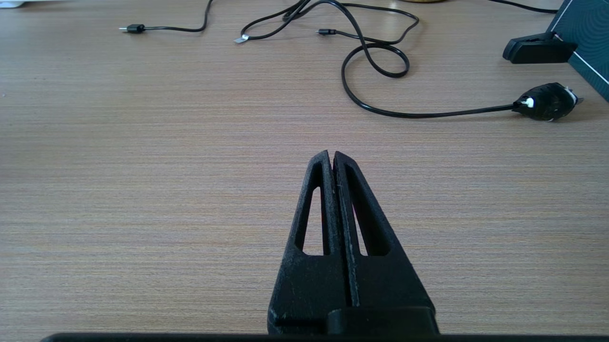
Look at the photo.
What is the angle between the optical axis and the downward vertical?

40 deg.

